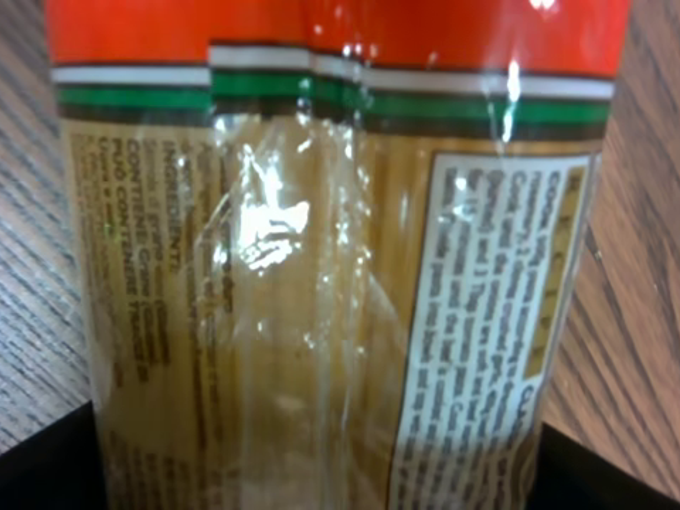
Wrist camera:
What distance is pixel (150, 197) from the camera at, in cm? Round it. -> ~5 centimetres
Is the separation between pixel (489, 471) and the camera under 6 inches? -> Yes
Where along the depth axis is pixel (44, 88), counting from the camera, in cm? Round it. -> ~7 centimetres
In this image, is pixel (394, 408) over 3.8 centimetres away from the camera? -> Yes
